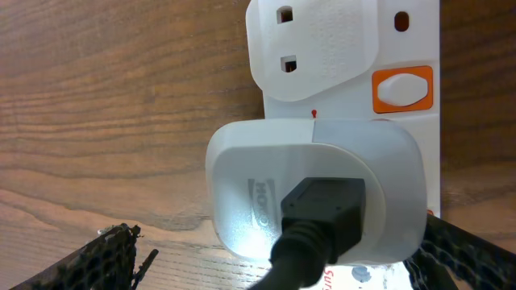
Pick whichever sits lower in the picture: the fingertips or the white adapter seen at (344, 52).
The fingertips.
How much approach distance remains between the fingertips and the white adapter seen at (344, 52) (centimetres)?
Approx. 2.6 centimetres.
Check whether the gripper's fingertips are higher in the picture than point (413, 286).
Yes.
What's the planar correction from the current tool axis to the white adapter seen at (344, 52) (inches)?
1.2 inches right, then 2.4 inches up.
